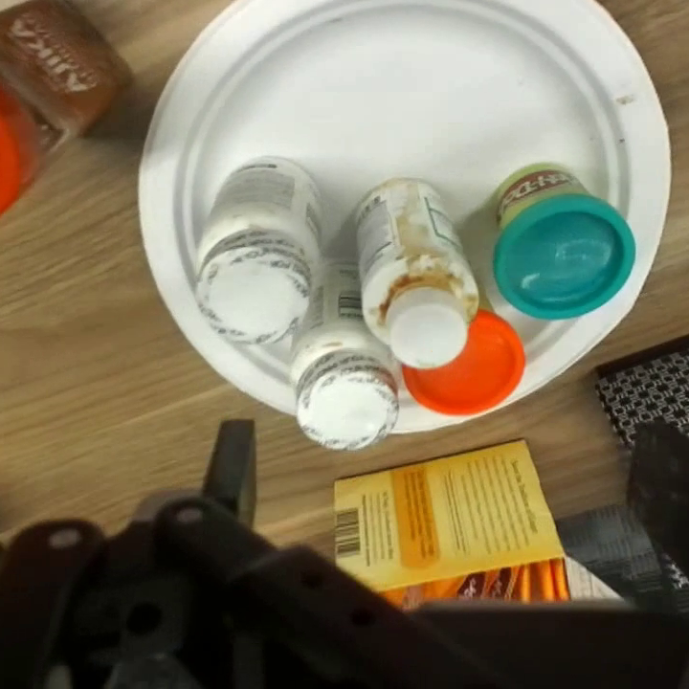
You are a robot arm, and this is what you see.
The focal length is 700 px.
Would the centre of the photo get closer to the white plate located at <448, 92> if the white plate located at <448, 92> were nudged slightly leftward?
yes
Is the white plate located at <448, 92> less or more of a hazard to an arm working on the left side of the view than to one on the right?
less
